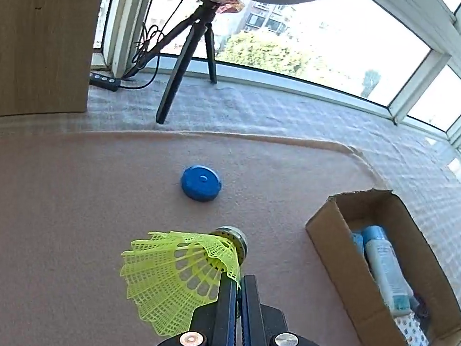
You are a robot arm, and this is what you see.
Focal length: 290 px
Between the blue round tape measure at column 200, row 182 and the yellow shuttlecock at column 171, row 271, the distance is 0.220 m.
A gripper closing on the blue round tape measure needs an opening of about 0.049 m.
Of the blue round tape measure and the yellow shuttlecock, the one farther from the camera is the blue round tape measure.
